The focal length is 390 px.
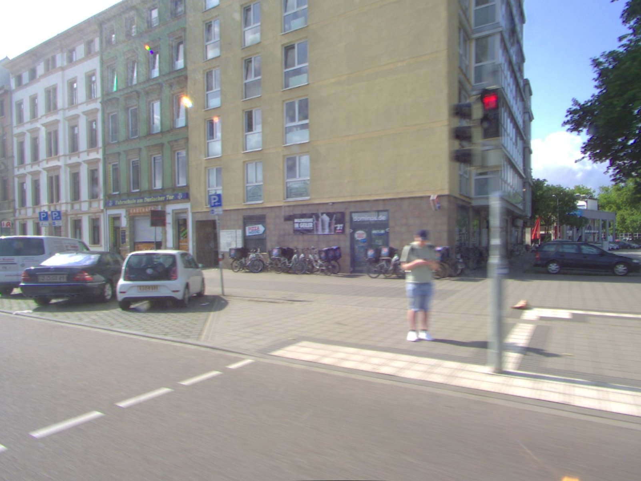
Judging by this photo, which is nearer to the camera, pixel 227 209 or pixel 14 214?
pixel 227 209

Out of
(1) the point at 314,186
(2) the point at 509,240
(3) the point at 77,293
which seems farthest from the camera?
(2) the point at 509,240

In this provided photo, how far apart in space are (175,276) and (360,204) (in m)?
9.31

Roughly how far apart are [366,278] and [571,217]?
6088 cm

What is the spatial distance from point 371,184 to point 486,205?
20.4ft

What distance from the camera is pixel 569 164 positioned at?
1085 inches

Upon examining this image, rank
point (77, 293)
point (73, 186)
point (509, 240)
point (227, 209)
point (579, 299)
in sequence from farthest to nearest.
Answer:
point (509, 240) > point (73, 186) > point (227, 209) > point (77, 293) > point (579, 299)

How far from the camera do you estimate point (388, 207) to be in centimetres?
1727

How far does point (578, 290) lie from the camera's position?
38.2 feet

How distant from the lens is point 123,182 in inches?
1112

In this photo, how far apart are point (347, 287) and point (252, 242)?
358 inches

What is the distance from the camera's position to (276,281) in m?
16.6

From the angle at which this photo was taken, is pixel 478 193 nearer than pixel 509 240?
Yes

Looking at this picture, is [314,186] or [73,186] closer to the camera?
[314,186]

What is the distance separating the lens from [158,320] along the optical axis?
28.0 feet

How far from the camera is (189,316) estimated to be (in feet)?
29.9

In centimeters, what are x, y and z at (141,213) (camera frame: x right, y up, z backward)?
(-1181, 172, -2674)

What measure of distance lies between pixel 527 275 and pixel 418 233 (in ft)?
19.1

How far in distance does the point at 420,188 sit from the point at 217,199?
12003 millimetres

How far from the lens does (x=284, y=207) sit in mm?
20459

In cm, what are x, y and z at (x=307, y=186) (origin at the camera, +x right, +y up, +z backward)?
(-62, 257, -1954)

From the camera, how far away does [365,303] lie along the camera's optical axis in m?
10.6

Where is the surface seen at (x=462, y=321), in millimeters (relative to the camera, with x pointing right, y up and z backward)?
(2964, -1627, -8037)
